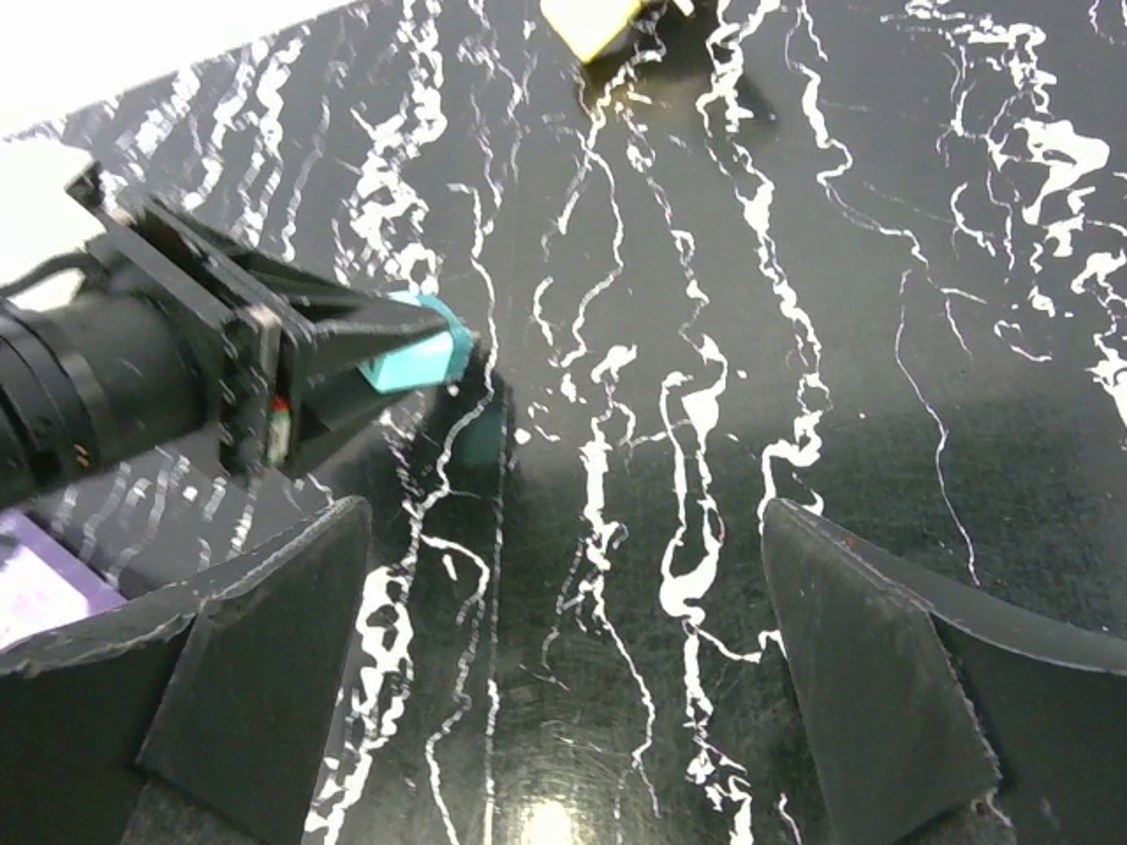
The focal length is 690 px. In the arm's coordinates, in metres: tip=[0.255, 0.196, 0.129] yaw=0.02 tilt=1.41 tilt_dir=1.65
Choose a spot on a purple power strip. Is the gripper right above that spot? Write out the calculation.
Purple power strip: pixel (48, 590)
Going straight down, the gripper lands at: (684, 642)
Offset right in the picture ≈ -0.285 m
Offset up in the picture ≈ 0.038 m
Picture right, in the arm's axes = (cos(yaw), sin(yaw)) = (cos(0.02), sin(0.02)) = (1.000, 0.020)
Picture up, in the arm's axes = (-sin(yaw), cos(yaw)) = (-0.020, 1.000)
Move = offset right × picture right + offset up × picture up = -0.285 × (1.000, 0.020) + 0.038 × (-0.020, 1.000) = (-0.286, 0.032) m
Target = tip + move = (0.255, 0.196) + (-0.286, 0.032) = (-0.031, 0.228) m
Length of the move = √((-0.286)² + 0.032²) = 0.288 m
Lined up (within 0.02 m)? 0.288 ≥ 0.02, so no
